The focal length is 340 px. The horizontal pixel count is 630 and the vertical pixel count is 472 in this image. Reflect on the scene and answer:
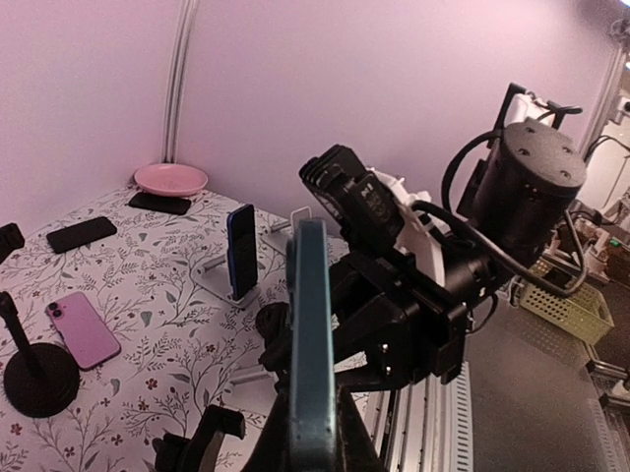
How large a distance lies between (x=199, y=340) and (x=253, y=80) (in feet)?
2.007

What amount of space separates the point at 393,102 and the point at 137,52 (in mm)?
607

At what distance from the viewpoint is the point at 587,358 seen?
0.606m

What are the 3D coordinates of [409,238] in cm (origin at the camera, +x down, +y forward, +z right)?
(0.4, 17.8, 5.3)

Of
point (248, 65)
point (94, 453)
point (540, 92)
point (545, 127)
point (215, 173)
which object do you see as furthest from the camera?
point (215, 173)

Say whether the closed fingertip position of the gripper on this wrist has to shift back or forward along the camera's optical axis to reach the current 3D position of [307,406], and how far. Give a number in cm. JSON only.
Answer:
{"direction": "back", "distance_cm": 3.8}

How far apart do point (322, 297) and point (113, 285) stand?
1.790 ft

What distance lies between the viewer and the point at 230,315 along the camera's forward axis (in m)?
0.521

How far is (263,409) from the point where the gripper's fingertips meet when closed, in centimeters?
35.1

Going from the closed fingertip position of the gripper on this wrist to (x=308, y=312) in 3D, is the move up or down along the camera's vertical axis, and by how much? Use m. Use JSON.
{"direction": "up", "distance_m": 0.035}

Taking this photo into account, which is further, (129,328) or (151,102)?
(151,102)

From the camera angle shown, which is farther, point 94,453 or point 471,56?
point 471,56

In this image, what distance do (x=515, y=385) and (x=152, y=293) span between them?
67.2 centimetres

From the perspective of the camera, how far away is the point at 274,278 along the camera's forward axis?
629mm

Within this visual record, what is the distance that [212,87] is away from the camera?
2.613ft

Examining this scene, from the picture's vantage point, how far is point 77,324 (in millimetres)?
396

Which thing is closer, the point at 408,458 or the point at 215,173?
the point at 408,458

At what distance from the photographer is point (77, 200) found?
2.091ft

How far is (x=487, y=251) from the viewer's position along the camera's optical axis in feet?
0.609

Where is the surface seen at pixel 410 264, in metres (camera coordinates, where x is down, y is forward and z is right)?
(0.018, 0.184, 0.056)

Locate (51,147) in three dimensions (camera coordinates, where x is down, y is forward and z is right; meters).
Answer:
(-0.169, 0.517, -0.520)

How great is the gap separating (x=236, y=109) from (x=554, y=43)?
0.778 meters

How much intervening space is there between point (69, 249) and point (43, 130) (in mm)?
239

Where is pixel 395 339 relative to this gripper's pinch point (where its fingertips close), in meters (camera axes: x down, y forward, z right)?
(0.004, 0.069, 0.042)

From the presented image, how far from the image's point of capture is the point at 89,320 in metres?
0.412

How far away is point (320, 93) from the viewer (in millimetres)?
728

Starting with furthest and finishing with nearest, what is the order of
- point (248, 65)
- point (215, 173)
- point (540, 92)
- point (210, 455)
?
point (215, 173) > point (248, 65) > point (540, 92) > point (210, 455)
